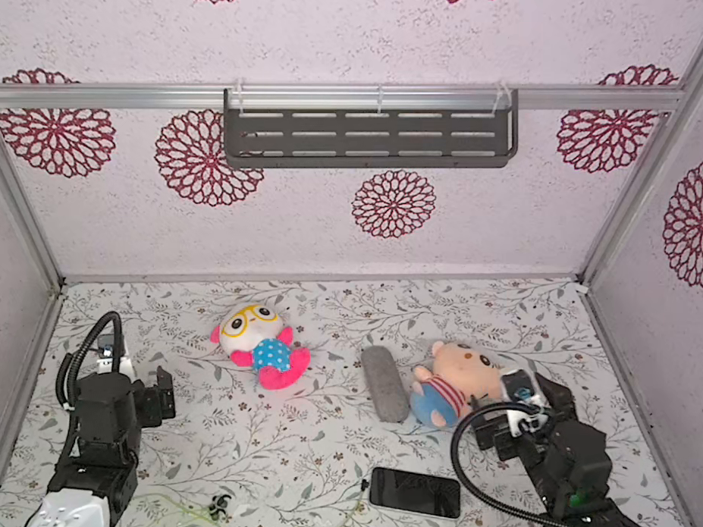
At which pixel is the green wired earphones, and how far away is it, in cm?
(218, 509), 89.8 cm
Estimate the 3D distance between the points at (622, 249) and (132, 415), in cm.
104.2
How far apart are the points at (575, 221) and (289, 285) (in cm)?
61.4
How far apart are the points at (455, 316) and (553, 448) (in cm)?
54.6
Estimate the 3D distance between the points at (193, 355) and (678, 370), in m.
0.894
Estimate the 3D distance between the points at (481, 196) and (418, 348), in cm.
33.3
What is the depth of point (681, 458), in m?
1.014
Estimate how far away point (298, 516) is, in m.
0.904
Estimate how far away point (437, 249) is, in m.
1.236
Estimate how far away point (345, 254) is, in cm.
124.7
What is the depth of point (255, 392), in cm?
105.3
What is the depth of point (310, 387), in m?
1.061
